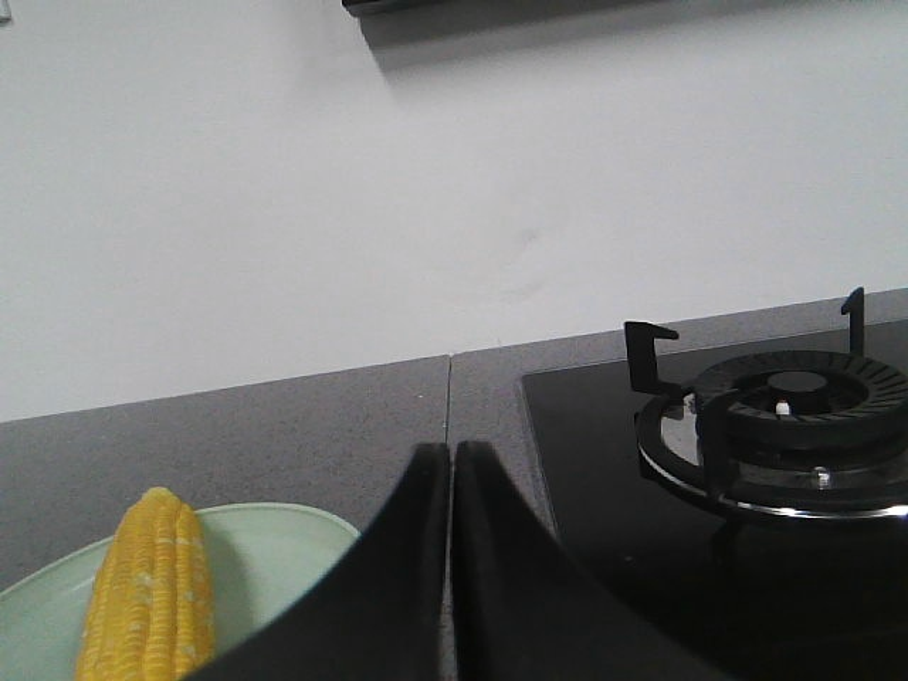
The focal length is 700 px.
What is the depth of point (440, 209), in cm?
64.6
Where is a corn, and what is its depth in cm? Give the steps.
Position in the image: (149, 623)
Endpoints: (94, 584), (210, 584)
Span in pixels = 210 - 94 = 116 px
Real span: about 4.6 cm
Distance from the camera = focal length * real span / span in pixels = 700 * 4.6 / 116 = 27.8 cm
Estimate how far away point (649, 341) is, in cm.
45.9
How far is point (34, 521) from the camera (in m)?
0.479
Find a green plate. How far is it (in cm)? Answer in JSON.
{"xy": [270, 549], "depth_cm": 36.4}
